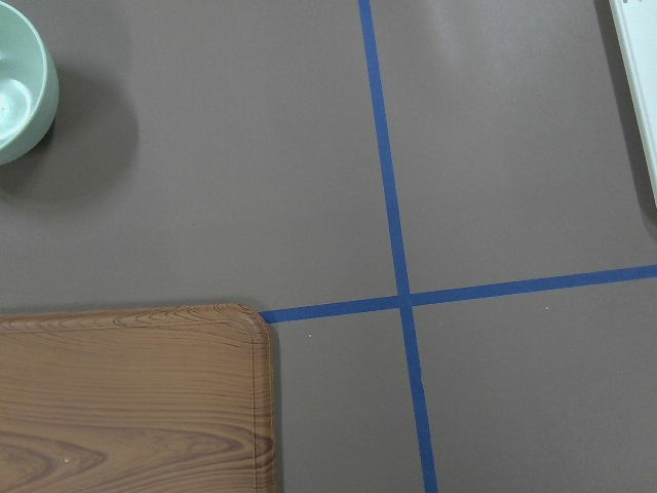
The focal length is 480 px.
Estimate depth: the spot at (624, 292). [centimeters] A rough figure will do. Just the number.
39
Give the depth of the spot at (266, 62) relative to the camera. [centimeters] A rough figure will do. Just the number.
41
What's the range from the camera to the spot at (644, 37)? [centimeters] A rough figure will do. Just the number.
41
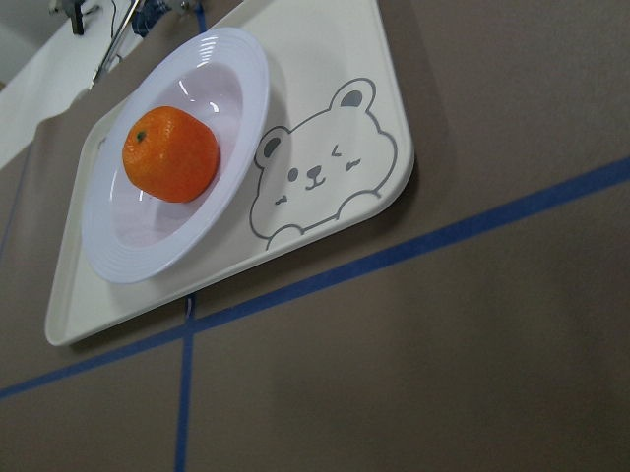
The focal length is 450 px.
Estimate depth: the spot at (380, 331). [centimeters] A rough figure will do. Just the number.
23
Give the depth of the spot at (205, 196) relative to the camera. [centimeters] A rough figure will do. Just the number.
33
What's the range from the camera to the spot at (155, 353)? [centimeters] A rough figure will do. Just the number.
31
